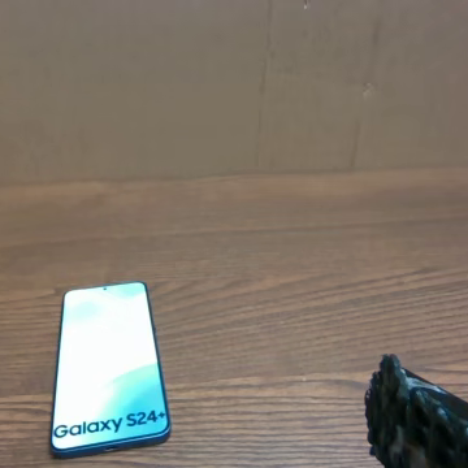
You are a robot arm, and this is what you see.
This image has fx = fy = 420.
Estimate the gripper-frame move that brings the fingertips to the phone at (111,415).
left: 41 mm, then down: 149 mm, then forward: 120 mm
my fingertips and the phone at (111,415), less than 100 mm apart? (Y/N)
N
